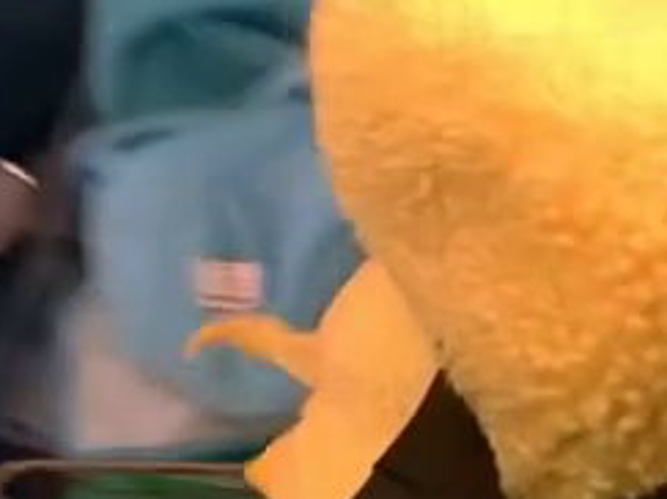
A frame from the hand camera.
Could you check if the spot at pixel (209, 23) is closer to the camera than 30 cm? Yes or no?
No
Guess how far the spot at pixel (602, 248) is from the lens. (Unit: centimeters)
7 cm
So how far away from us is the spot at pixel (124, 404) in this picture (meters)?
0.36 m
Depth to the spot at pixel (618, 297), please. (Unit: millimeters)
74 mm
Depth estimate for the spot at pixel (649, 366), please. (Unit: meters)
0.07 m
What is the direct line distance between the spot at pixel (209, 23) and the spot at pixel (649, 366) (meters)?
0.37 m
